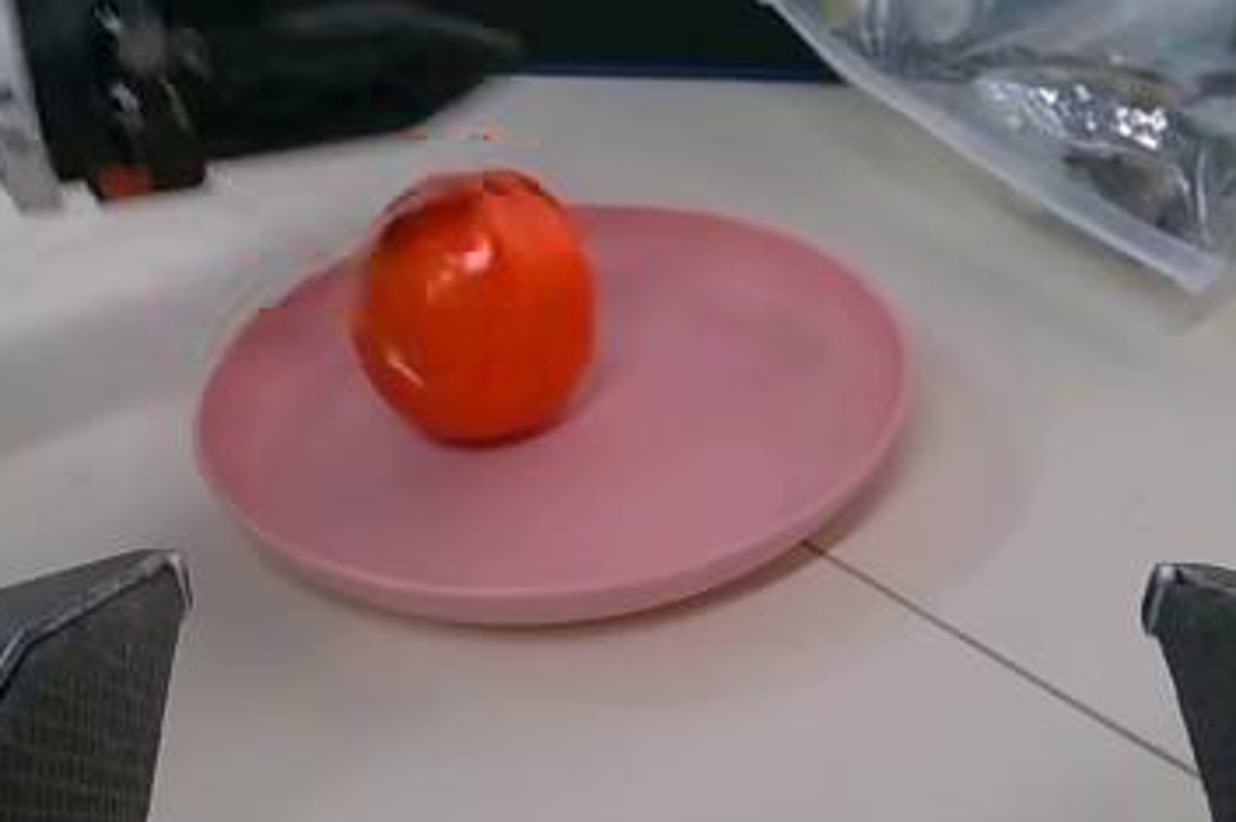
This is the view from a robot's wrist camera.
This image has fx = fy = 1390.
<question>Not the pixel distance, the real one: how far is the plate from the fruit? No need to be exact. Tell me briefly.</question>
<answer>Approximately 9 cm.</answer>
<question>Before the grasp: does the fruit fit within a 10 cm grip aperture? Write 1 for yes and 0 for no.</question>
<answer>1</answer>
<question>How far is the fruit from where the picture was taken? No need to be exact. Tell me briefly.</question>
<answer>Estimated at 37 cm.</answer>
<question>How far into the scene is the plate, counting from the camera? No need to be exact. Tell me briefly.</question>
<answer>It's about 41 cm away.</answer>
